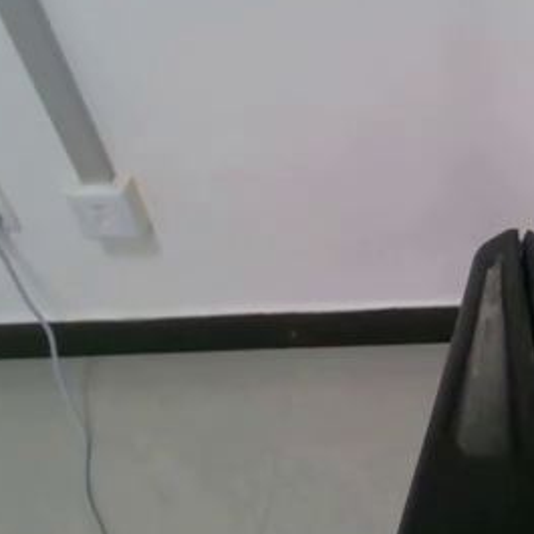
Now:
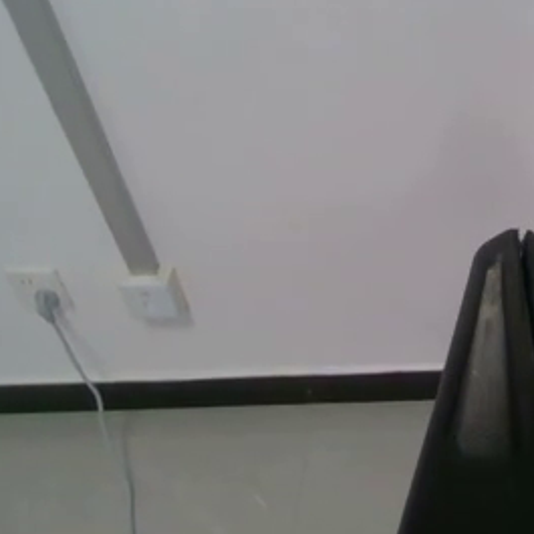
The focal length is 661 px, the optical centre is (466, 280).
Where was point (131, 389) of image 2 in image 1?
[90, 331]
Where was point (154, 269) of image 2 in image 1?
[109, 177]
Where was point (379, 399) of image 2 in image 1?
[373, 344]
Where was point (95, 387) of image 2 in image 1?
[50, 328]
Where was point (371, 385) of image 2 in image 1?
[364, 326]
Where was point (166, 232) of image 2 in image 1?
[120, 129]
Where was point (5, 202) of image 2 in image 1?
out of view
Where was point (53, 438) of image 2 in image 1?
[2, 388]
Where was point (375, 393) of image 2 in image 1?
[368, 336]
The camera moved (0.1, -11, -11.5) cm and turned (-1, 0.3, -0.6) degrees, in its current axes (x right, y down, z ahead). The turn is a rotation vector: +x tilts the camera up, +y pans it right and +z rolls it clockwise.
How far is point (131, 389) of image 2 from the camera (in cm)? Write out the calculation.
In image 1: (90, 331)
Lens distortion: small
Corrected for the turn = (90, 331) rotated by (1, -0.3, 0.6) degrees = (85, 316)
Shift in y = 316 - 389 = -73 px
Pixels from centre = 316 - 280 = 36 px
Depth = (focal length * move down - pixels from centre * move ahead) / shift = (661 * (-11) - 36 * (-11.5)) / (-73) = (-7271 - (-414)) / (-73) = -6857 / (-73) = 93.9 cm
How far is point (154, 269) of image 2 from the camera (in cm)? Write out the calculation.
In image 1: (109, 177)
Lens distortion: small
Corrected for the turn = (109, 177) rotated by (1, -0.3, 0.6) degrees = (105, 161)
Shift in y = 161 - 269 = -108 px
Pixels from centre = 161 - 280 = -119 px
Depth = (focal length * move down - pixels from centre * move ahead) / shift = (661 * (-11) - (-119) * (-11.5)) / (-108) = (-7271 - 1368.5) / (-108) = -8639.5 / (-108) = 80.0 cm
